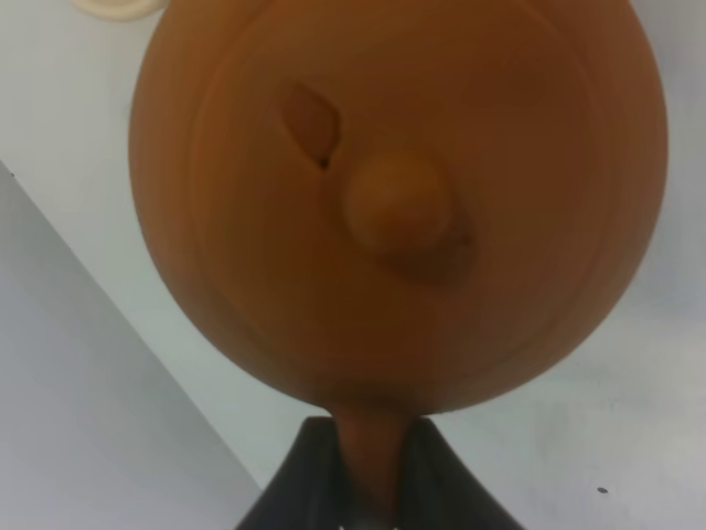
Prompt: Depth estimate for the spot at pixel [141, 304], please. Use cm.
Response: 30.4

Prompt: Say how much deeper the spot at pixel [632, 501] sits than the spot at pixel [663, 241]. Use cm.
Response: 6.9

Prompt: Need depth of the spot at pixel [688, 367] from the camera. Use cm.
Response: 20.2

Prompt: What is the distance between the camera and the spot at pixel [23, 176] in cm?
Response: 27.8

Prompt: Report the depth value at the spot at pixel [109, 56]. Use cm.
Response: 21.8

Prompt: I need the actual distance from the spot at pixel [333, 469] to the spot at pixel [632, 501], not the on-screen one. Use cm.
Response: 19.0

